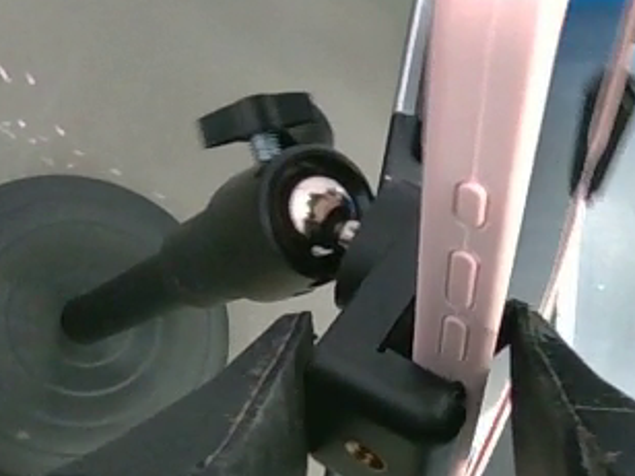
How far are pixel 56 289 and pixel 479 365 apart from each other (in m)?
0.209

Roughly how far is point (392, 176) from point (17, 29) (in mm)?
174

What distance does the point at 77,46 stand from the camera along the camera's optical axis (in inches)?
13.08

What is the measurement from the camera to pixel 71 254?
0.294 m

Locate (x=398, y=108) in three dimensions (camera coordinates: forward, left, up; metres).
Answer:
(0.409, -0.042, 0.066)

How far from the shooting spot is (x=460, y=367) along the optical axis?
0.369ft

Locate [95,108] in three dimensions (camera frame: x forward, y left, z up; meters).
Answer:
(0.328, 0.087, 0.052)

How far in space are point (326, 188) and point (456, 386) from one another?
0.190 ft

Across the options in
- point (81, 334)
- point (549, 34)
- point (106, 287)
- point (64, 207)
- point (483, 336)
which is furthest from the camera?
point (64, 207)

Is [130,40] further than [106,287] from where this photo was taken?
Yes

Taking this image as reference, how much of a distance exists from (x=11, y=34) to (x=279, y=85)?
11.4 centimetres

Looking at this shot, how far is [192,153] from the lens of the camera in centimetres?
34.3

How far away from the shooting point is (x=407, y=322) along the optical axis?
12.3cm

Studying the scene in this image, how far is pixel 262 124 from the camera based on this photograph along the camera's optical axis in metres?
0.163

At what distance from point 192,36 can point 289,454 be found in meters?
0.281

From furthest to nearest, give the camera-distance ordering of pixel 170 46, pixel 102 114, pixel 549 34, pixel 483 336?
pixel 170 46, pixel 102 114, pixel 483 336, pixel 549 34

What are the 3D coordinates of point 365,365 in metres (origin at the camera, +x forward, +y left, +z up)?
(0.119, -0.007, -0.019)

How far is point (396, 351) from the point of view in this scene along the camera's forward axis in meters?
0.121

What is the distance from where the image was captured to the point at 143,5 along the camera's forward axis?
1.157 feet

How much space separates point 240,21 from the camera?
0.376 meters

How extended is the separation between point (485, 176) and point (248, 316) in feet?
0.853

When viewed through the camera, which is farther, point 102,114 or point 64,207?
point 102,114

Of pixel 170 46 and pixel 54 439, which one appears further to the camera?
pixel 170 46
